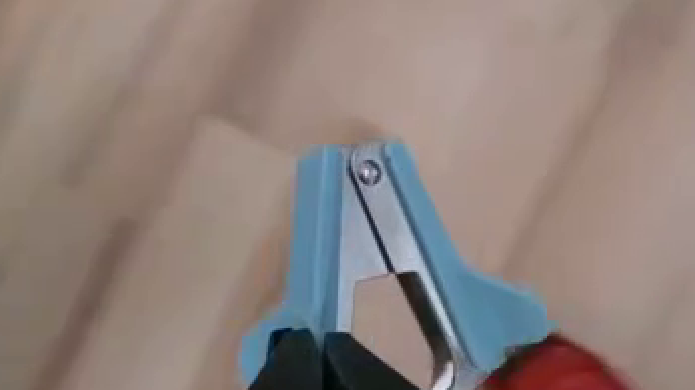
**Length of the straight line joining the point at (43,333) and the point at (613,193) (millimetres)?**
239 millimetres

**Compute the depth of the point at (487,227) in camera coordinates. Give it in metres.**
0.273 metres

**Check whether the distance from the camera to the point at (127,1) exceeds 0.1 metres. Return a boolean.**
true

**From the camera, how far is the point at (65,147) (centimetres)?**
24.8 centimetres

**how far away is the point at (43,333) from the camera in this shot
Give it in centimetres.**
24.3 centimetres

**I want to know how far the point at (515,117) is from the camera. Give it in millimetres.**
276 millimetres

